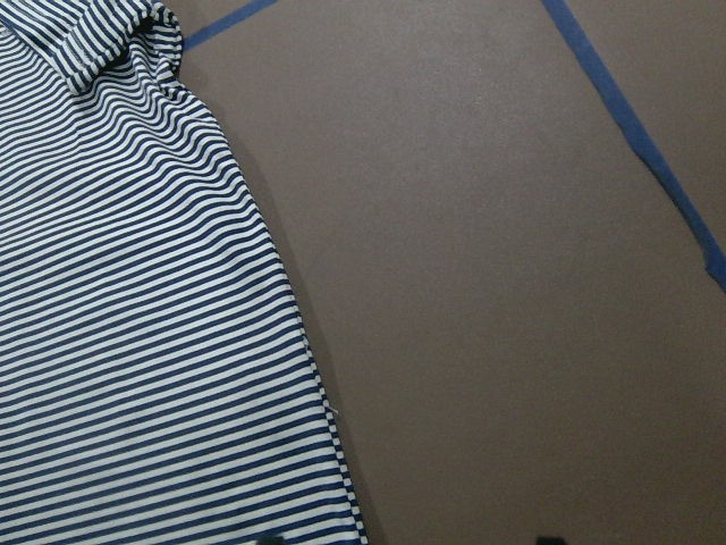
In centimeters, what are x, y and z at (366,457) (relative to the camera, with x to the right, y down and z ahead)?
(0.1, 8.8, 24.9)

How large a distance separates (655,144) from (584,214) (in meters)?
0.05

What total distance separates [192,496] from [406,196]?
18.4cm

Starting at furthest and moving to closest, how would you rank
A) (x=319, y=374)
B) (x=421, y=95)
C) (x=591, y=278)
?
(x=421, y=95), (x=319, y=374), (x=591, y=278)

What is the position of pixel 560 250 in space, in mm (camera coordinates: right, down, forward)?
(93, -10, 249)

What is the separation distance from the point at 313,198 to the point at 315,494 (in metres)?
0.15

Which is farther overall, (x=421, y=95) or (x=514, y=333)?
(x=421, y=95)

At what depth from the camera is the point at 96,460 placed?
273 mm

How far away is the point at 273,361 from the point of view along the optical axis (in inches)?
10.44

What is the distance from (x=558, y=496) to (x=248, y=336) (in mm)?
163

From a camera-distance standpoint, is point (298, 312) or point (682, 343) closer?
point (682, 343)

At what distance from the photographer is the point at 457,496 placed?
0.769ft

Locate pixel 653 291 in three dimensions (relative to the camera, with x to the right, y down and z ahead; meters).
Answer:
(0.129, 0.009, 0.234)

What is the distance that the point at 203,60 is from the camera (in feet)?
1.09

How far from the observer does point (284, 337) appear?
0.875 ft

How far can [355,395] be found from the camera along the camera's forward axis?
25.7 cm

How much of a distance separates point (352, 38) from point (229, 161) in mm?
102

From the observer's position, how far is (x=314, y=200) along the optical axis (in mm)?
289

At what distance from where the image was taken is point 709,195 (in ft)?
0.78

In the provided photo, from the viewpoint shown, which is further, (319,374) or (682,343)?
(319,374)

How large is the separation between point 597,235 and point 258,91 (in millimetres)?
208

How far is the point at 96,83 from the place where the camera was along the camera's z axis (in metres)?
0.34

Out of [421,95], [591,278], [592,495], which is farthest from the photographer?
[421,95]
